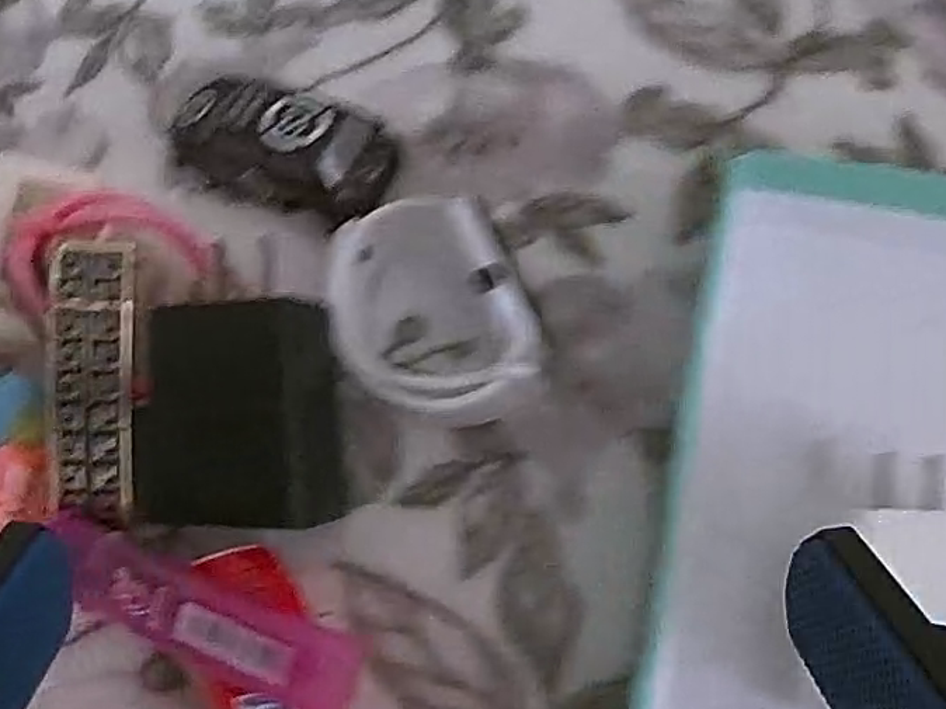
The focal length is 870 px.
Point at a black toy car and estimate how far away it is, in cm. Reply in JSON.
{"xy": [285, 145], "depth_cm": 22.4}
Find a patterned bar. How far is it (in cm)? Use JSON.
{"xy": [93, 383], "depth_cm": 19.4}
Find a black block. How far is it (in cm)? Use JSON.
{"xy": [240, 412], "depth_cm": 18.2}
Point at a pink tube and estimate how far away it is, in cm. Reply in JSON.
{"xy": [212, 615], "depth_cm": 16.5}
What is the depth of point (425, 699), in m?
0.179
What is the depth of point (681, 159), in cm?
23.0
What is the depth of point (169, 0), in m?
0.300
